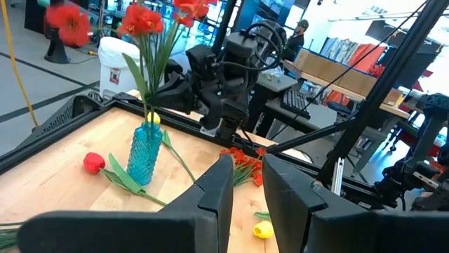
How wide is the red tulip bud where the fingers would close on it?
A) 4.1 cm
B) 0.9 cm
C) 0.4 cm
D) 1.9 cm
A)
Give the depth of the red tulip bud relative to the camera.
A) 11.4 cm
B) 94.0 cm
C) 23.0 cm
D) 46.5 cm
D)
